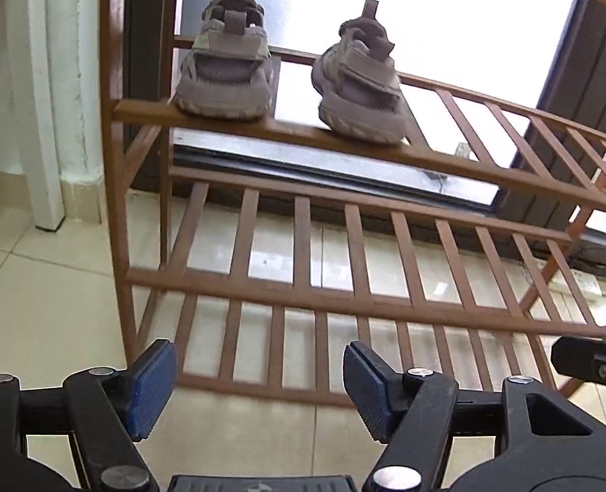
For my depth test, please say which of pixel (15, 437) and pixel (81, 32) is the farther object.

Pixel (81, 32)

What's the camera's distance to pixel (280, 414), in centimeters?

Roughly 65.6 cm

Based on this photo, what's the distance between pixel (280, 414) and pixel (15, 437), in centimeters?

Roughly 63.1 cm

